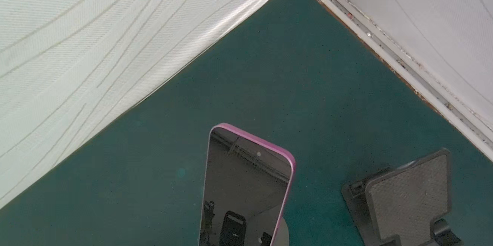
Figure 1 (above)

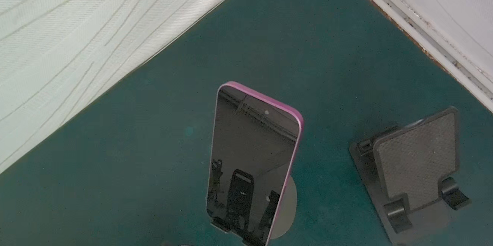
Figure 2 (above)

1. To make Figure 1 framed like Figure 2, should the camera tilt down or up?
Down
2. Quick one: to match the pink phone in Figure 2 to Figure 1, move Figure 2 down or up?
Down
